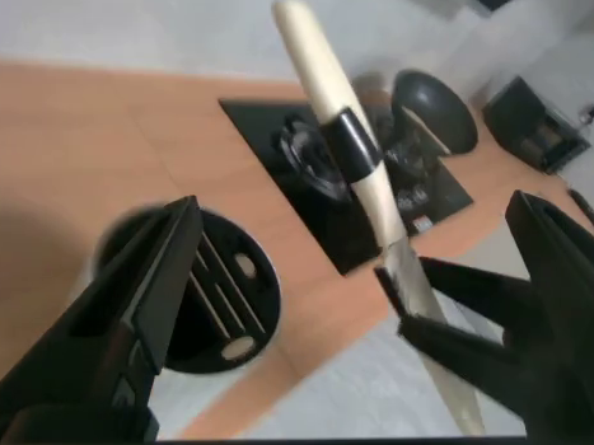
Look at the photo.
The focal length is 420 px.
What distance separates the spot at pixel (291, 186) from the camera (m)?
0.75 metres
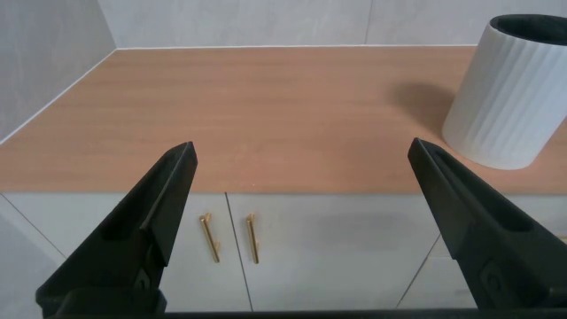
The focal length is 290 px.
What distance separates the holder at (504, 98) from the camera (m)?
0.40 metres
